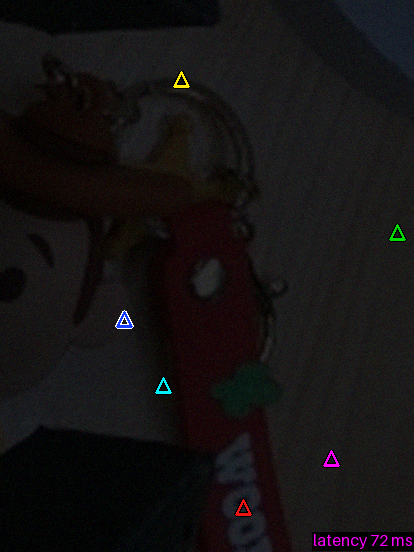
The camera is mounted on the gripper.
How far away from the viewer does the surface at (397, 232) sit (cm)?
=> ~18.4 centimeters
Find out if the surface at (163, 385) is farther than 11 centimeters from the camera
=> Yep
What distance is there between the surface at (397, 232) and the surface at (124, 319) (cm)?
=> ~6.7 centimeters
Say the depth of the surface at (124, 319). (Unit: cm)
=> ~15.1 centimeters
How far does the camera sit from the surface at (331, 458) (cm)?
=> ~18.0 centimeters
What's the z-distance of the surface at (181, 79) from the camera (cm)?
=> ~15.3 centimeters
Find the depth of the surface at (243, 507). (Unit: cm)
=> ~15.7 centimeters
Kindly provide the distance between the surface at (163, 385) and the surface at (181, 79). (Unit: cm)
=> ~5.7 centimeters
